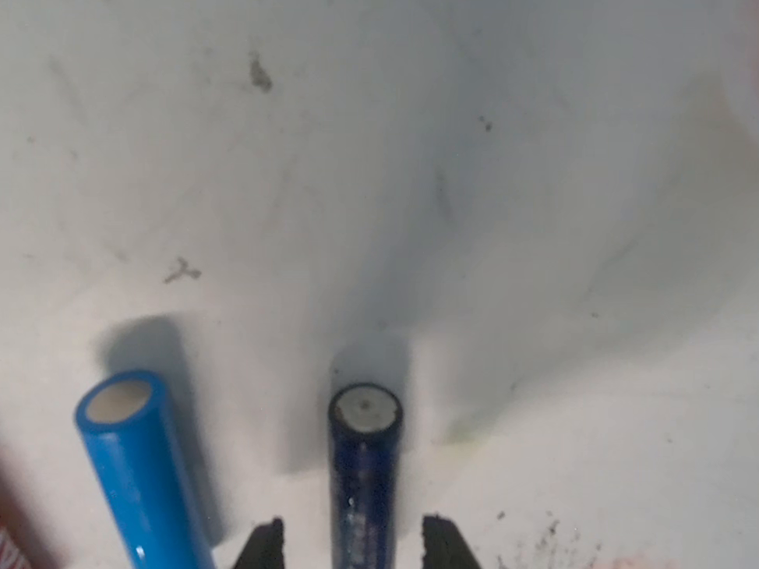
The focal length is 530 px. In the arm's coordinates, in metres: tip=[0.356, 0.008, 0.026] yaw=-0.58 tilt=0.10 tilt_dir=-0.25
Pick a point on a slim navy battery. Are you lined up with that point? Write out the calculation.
Slim navy battery: at (362, 497)
Spot straight below the gripper: (340, 527)
Error right in the picture ≈ 0.004 m
Error up in the picture ≈ 0.007 m
Picture right, in the arm's axes = (cos(yaw), sin(yaw)) = (cos(-0.58), sin(-0.58)) = (0.836, -0.548)
Picture up, in the arm's axes = (-sin(yaw), cos(yaw)) = (0.548, 0.836)
Move = error right × picture right + error up × picture up = 0.004 × (0.836, -0.548) + 0.007 × (0.548, 0.836) = (0.007, 0.004) m
Target = tip + move = (0.356, 0.008) + (0.007, 0.004) = (0.363, 0.012) m
Distance to move = √(0.007² + 0.004²) = 0.008 m
Lined up (within 0.02 m)? 0.008 < 0.02, so yes
